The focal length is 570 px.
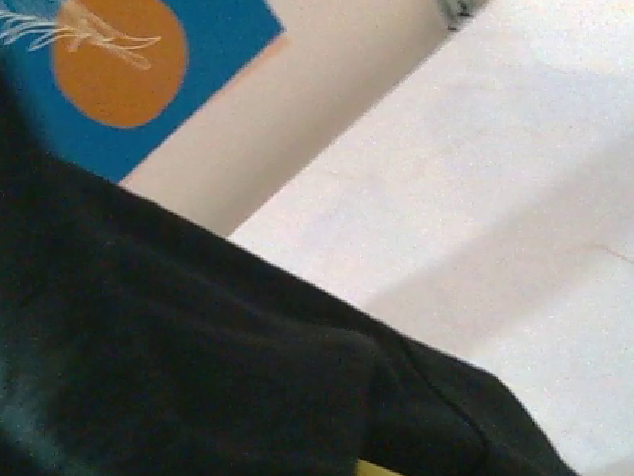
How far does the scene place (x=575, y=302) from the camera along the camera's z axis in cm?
40.5

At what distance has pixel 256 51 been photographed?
76.3 cm

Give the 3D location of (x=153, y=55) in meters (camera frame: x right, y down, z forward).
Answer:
(-0.200, -0.222, 0.703)

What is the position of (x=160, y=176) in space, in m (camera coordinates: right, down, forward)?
(-0.208, -0.081, 0.756)

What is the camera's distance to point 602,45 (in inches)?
23.07

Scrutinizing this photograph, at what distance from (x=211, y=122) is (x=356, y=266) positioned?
324 mm

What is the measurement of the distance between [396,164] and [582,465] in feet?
1.28

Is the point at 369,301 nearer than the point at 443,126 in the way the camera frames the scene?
Yes

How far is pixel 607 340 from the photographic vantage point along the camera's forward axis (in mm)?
373

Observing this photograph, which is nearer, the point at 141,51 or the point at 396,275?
the point at 396,275

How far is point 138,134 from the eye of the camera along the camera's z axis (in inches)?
28.54

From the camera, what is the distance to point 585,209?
457 mm

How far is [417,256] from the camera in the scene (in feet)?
1.73

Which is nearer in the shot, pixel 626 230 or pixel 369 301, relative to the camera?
pixel 626 230

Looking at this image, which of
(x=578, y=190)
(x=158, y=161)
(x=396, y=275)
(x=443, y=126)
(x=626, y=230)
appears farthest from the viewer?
(x=158, y=161)

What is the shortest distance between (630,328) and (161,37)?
0.59m

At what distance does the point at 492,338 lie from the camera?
0.42m

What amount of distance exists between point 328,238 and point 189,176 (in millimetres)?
255

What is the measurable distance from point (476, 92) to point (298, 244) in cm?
26.4

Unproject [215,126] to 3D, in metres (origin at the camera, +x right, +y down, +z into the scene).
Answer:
(-0.136, -0.148, 0.770)

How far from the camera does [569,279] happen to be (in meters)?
0.42

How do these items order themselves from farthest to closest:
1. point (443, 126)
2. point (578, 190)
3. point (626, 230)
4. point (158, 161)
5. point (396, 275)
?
point (158, 161) → point (443, 126) → point (396, 275) → point (578, 190) → point (626, 230)

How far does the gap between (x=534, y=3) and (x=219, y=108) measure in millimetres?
410
